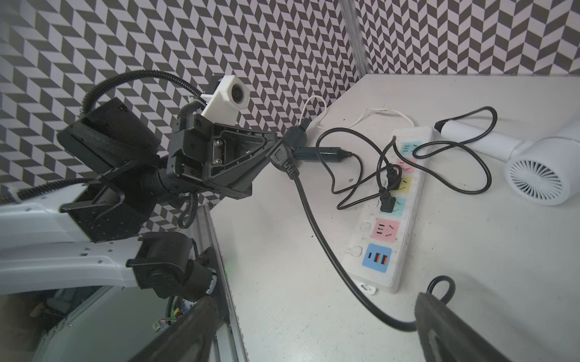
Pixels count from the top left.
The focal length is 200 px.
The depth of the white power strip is 27 cm.
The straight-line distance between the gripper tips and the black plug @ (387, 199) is 25 cm.
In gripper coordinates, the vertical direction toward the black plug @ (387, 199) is down.
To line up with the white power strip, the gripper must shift right.
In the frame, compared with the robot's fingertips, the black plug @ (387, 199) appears higher.
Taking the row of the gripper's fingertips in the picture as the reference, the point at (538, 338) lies below it.
